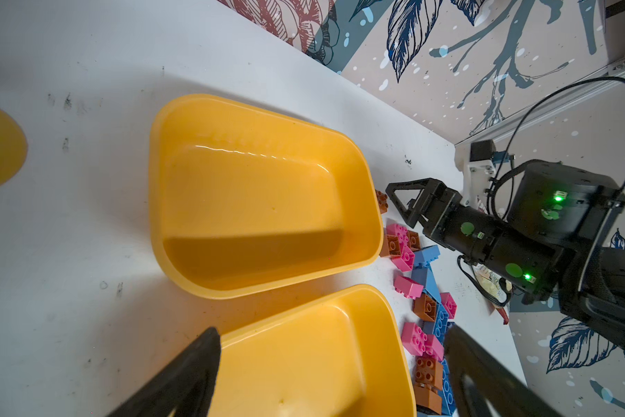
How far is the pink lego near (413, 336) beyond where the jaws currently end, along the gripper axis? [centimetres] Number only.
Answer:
17
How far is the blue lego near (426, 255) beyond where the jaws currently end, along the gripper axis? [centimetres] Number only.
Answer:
28
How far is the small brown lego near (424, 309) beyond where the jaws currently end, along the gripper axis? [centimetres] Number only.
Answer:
21
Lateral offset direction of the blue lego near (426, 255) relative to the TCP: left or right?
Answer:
right
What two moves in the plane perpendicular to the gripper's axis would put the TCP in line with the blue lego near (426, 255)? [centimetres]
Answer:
right: 17, down: 18
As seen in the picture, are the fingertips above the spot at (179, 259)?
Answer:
no
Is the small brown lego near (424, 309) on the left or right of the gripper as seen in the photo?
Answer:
right
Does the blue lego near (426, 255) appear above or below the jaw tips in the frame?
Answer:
above
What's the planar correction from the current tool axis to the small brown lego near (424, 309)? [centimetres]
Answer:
right: 15, down: 23
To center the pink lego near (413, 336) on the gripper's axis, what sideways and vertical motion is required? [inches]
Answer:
right: 5, down: 9
